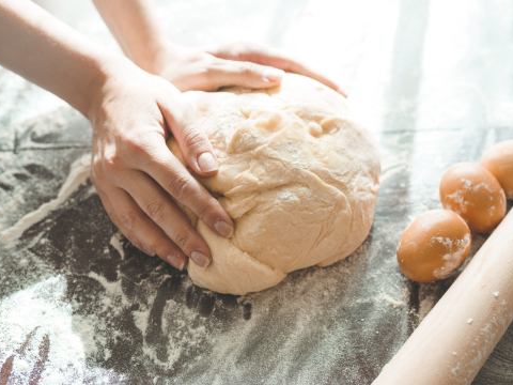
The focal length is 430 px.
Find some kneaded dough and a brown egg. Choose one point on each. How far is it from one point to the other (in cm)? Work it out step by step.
Kneaded dough: pixel (283, 183), depth ≈ 30.1 cm
Brown egg: pixel (434, 246), depth ≈ 30.8 cm
Gap in the image plane ≈ 11.7 cm
Depth gap = 30.8 - 30.1 = 0.7 cm
Total distance = √(gap in the image plane² + depth gap²) = √(11.7² + 0.7²) = 11.7 cm
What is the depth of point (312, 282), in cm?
33.6
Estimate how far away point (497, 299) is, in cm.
28.0
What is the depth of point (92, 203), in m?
0.385
